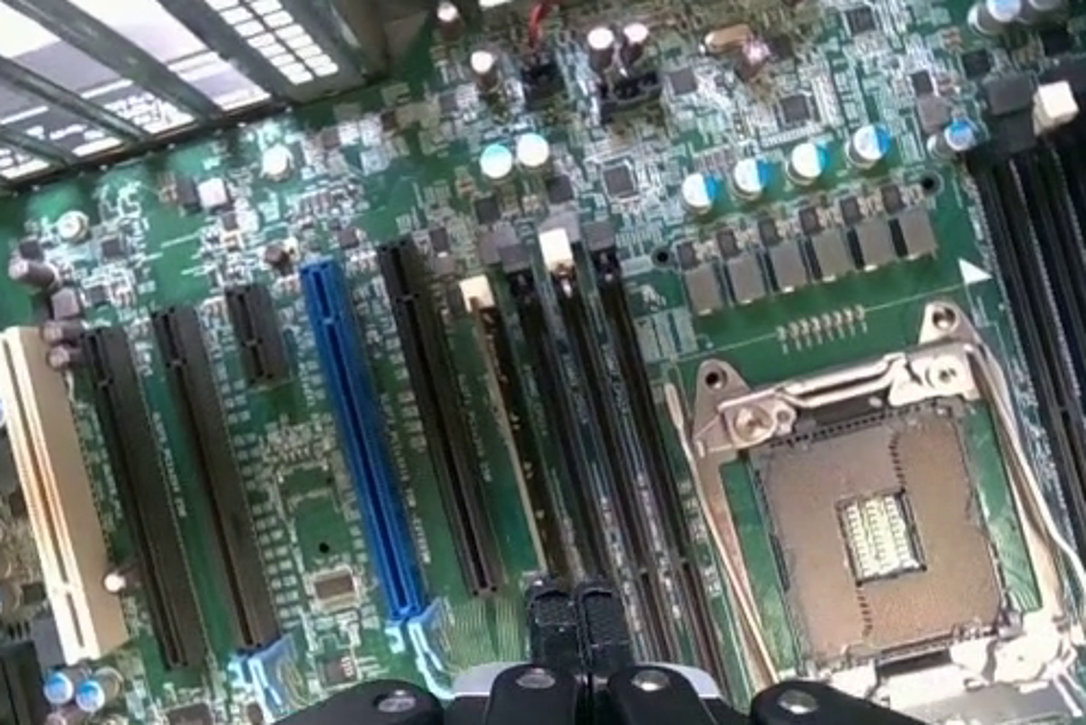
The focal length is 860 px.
[INFO] the empty processor socket aperture needed: 4.8 centimetres.
[INFO] distance camera to the ram: 21.4 centimetres.
[INFO] the empty processor socket camera range: 20.7 centimetres.
